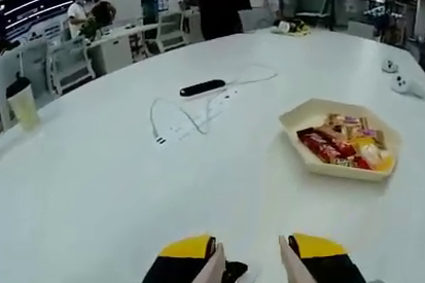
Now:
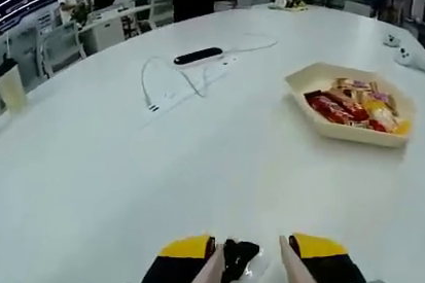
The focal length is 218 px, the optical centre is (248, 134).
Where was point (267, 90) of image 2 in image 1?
[264, 125]
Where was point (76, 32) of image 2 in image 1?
[85, 47]
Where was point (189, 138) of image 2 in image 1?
[193, 171]
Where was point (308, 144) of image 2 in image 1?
[296, 180]
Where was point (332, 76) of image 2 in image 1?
[325, 112]
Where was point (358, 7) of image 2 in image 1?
[361, 27]
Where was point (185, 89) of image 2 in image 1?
[189, 124]
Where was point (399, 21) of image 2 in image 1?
[402, 40]
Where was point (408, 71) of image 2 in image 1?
[403, 98]
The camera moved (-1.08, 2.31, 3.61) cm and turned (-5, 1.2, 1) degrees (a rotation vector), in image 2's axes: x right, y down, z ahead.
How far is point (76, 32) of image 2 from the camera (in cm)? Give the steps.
Match in image 1: (85, 47)
Lens distortion: too large to triangulate
Depth by eye ~ 163.6 cm
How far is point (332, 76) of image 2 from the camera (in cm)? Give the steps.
Match in image 1: (325, 112)
Lens distortion: too large to triangulate
Depth by eye ~ 36.8 cm
